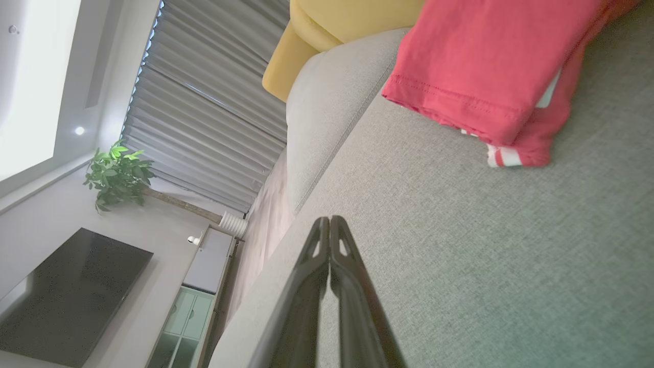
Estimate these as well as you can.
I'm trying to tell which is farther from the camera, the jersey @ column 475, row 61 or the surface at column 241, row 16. the surface at column 241, row 16
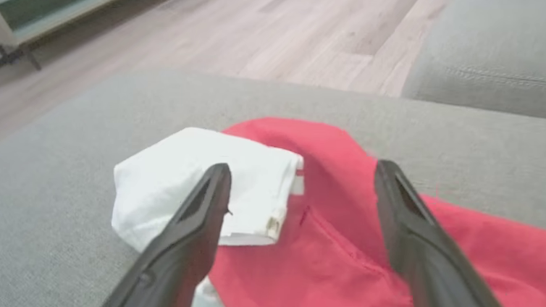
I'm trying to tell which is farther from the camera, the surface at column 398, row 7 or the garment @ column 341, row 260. the surface at column 398, row 7
